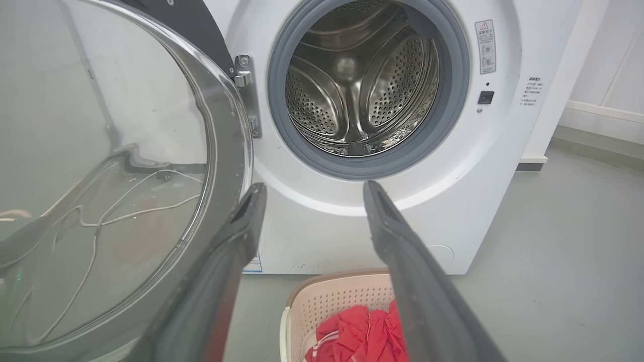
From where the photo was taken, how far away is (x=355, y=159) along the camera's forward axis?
0.513 metres

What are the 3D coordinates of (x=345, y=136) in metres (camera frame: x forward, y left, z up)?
(0.849, -0.090, 0.130)

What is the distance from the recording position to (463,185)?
1.591ft

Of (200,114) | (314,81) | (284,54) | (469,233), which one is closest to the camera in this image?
(200,114)

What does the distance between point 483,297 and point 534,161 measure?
851 mm

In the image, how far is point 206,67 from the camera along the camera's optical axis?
23.5cm

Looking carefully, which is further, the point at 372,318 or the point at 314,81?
the point at 314,81

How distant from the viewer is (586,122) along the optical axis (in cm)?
137.8

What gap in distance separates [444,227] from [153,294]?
540 mm

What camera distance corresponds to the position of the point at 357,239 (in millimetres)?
565

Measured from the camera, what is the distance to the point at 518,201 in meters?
0.933

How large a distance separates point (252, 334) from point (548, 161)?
4.983 ft

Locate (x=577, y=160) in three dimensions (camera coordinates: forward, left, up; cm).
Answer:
(119.3, -131.9, 7.0)

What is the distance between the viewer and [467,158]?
0.472 metres

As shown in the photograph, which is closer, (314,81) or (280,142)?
(280,142)

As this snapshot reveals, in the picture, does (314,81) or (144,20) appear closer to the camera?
(144,20)

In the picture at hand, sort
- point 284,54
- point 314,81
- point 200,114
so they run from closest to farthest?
1. point 200,114
2. point 284,54
3. point 314,81

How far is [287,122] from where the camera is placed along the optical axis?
44.9cm

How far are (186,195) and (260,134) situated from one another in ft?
0.614

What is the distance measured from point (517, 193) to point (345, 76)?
84.9 cm

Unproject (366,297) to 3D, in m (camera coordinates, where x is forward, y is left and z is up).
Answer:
(0.532, -0.102, -0.270)

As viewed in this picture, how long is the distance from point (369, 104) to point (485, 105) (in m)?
0.423

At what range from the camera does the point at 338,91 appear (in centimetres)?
77.7
